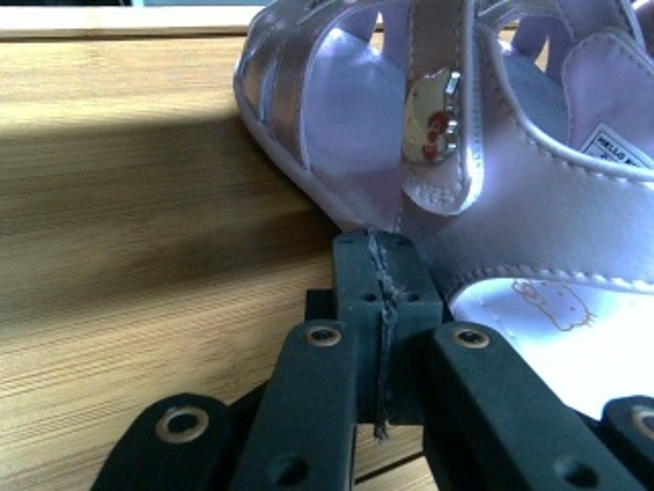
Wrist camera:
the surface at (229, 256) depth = 4.7 in
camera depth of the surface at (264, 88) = 5.0 in
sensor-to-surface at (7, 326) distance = 3.8 in
